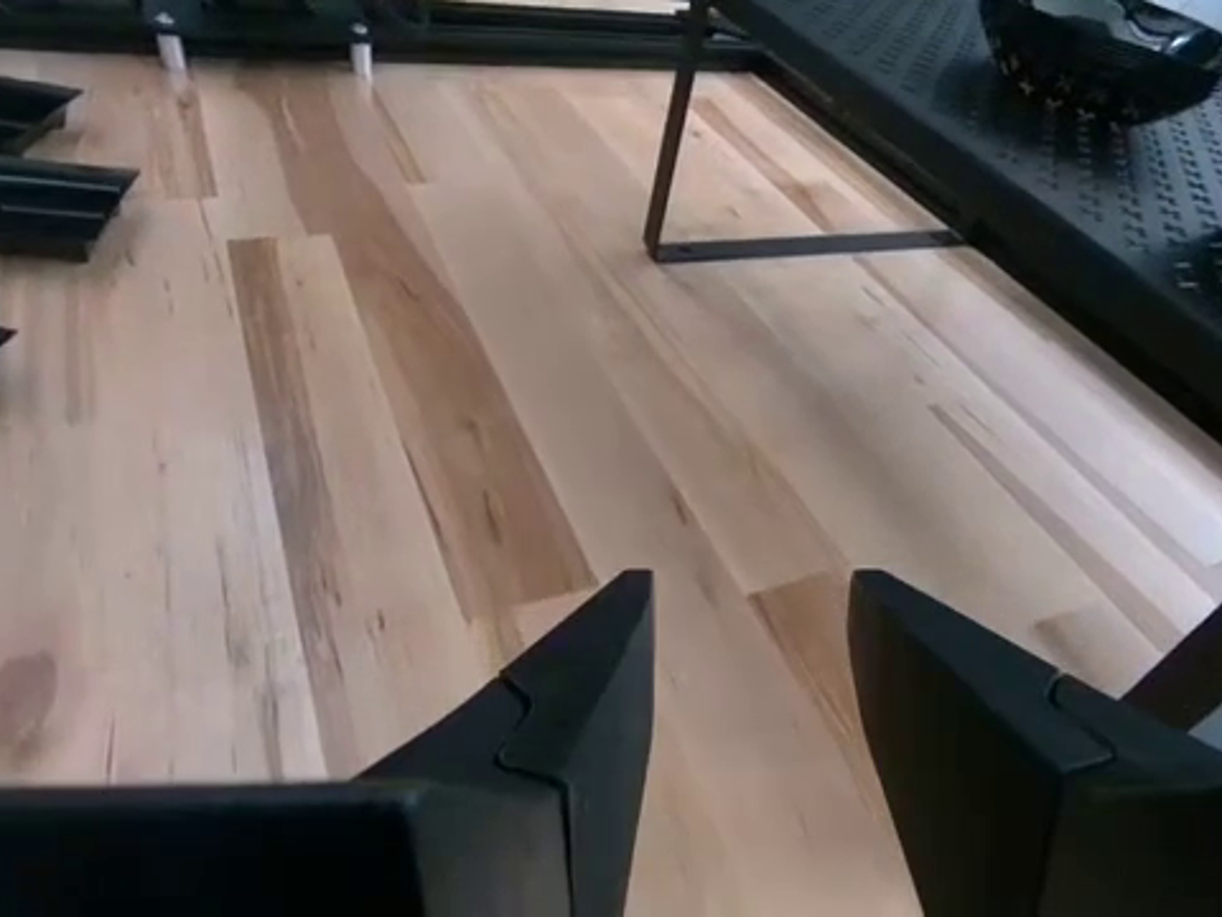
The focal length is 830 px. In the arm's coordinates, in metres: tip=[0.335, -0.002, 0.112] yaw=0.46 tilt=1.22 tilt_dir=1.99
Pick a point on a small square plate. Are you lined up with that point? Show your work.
Small square plate: at (34, 207)
Where the gripper would land if lowered straight down: below the image
Gap right in the image ≈ -0.278 m
Gap up in the image ≈ 0.258 m
Image right, in the arm's axes = (cos(yaw), sin(yaw)) = (cos(0.46), sin(0.46)) = (0.896, 0.444)
Image up, in the arm's axes = (-sin(yaw), cos(yaw)) = (-0.444, 0.896)
Move = gap right × image right + gap up × image up = -0.278 × (0.896, 0.444) + 0.258 × (-0.444, 0.896) = (-0.364, 0.108) m
Goal = tip + move = (0.335, -0.002) + (-0.364, 0.108) = (-0.029, 0.106) m
Length of the move = √((-0.364)² + 0.108²) = 0.380 m
Lined up (within 0.02 m)? 0.380 ≥ 0.02, so no
